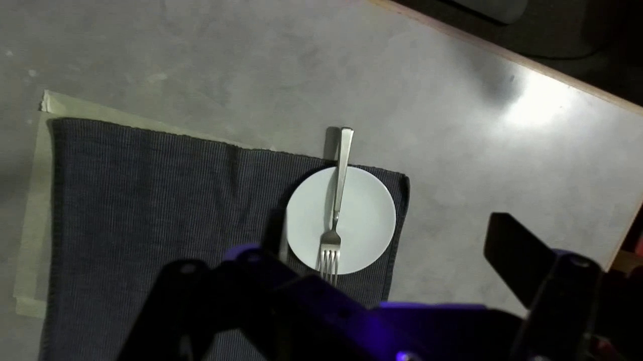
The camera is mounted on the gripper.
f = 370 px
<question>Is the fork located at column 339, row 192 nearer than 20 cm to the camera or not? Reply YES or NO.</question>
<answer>NO</answer>
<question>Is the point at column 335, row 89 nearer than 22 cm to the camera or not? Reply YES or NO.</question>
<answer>NO</answer>
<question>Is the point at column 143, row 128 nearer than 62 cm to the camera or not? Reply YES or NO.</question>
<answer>YES</answer>
